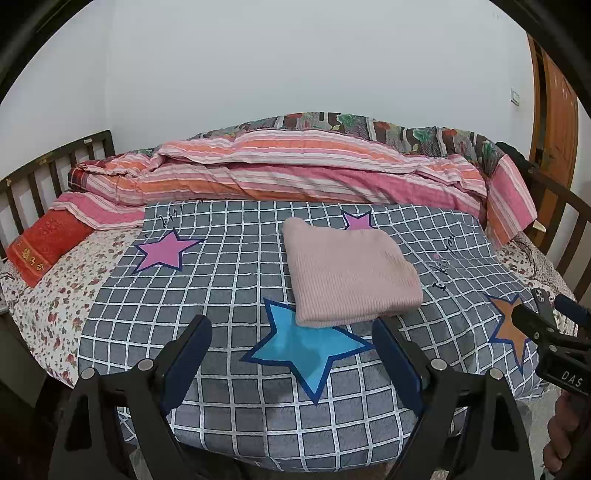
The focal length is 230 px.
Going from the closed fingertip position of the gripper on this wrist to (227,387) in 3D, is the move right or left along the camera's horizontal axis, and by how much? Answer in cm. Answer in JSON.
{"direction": "left", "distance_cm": 8.1}

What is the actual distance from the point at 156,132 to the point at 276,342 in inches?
41.43

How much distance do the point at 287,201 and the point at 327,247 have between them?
0.767 ft

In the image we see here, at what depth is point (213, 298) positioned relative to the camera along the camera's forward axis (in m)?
0.35

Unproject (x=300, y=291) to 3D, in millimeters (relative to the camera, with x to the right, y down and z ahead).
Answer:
(12, 49, 316)

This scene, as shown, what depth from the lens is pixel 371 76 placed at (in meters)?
0.57

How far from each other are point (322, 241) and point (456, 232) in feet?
1.31

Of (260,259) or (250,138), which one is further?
(250,138)

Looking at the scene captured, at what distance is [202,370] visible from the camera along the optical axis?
0.26 m

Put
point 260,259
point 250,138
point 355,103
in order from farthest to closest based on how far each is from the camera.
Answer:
point 355,103 → point 250,138 → point 260,259

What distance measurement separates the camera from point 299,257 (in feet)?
1.23

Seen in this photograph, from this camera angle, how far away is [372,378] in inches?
9.67

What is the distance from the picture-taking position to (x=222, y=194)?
0.60 m

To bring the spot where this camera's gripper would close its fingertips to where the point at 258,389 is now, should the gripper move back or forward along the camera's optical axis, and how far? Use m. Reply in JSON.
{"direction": "forward", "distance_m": 0.114}

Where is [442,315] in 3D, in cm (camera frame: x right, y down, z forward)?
(24.5, 9.6, 30.4)

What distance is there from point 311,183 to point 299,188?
0.03 metres

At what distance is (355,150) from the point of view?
0.57 meters

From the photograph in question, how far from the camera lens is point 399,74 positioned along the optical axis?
547mm

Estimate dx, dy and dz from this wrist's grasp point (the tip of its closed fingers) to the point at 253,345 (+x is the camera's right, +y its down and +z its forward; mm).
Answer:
(-51, 82, 154)

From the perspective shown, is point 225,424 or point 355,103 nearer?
point 225,424

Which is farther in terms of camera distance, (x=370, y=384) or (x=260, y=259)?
(x=260, y=259)

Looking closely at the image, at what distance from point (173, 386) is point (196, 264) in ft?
1.27

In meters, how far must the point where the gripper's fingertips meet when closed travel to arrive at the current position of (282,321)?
0.19

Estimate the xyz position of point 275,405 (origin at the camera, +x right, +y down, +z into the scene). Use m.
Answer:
(-0.020, 0.180, 0.232)

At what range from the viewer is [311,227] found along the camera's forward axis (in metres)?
0.48

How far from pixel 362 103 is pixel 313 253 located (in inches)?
24.45

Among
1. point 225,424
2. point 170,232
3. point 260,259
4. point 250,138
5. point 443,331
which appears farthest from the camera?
point 250,138
